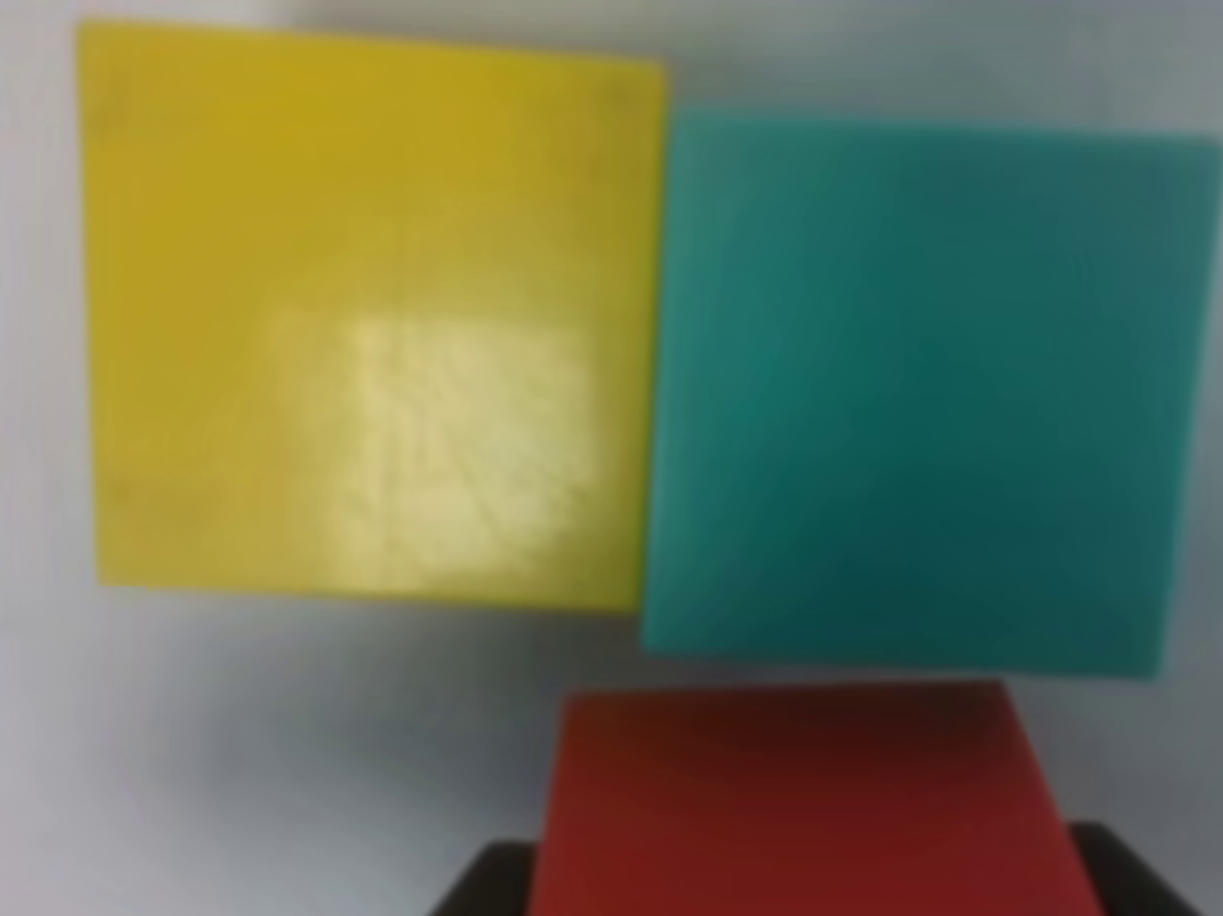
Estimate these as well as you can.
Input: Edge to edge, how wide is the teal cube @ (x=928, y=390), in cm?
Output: ~3.7 cm
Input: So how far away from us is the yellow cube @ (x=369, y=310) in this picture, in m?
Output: ~0.096 m
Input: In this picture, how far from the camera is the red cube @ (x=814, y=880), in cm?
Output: ~10.0 cm
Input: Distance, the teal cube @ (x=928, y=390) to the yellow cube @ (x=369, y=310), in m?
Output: ~0.039 m
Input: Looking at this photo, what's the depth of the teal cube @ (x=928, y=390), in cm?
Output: ~9.4 cm
